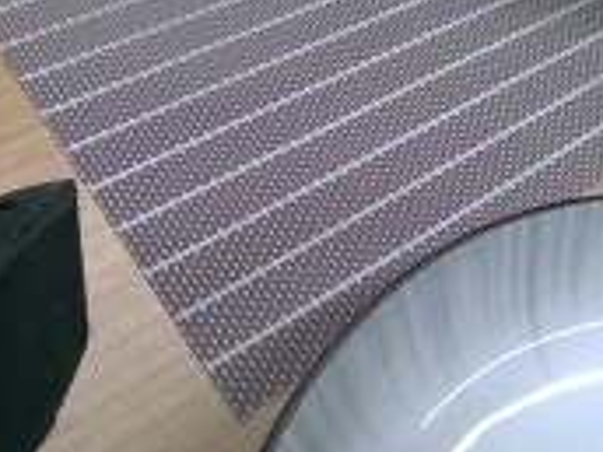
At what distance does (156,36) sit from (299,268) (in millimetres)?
78

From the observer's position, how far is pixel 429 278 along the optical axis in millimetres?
134

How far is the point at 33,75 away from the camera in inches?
7.50

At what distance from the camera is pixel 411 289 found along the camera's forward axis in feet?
0.43

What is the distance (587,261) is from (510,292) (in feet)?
0.06

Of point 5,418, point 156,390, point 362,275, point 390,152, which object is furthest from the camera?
point 390,152

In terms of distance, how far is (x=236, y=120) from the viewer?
7.59 inches

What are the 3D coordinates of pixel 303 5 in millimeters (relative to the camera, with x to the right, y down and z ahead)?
(0, -65, 219)

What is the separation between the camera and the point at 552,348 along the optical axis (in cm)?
15.5

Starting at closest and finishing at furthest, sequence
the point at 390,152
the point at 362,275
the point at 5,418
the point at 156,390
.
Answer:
the point at 5,418, the point at 156,390, the point at 362,275, the point at 390,152

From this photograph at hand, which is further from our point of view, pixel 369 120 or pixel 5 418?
pixel 369 120

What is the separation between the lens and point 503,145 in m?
0.20

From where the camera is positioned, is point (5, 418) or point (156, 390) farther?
point (156, 390)

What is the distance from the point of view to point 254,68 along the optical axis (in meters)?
0.20

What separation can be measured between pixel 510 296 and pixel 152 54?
0.368ft

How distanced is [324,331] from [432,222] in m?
0.04

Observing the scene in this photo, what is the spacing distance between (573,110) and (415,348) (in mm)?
109

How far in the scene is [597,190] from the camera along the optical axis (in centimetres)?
20.0

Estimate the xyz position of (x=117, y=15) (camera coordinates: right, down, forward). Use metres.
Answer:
(-0.051, -0.058, 0.205)

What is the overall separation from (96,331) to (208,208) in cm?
3.9

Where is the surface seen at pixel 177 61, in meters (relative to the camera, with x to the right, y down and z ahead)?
(-0.033, -0.044, 0.200)

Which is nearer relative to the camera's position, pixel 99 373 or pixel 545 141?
pixel 99 373

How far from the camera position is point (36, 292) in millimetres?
81
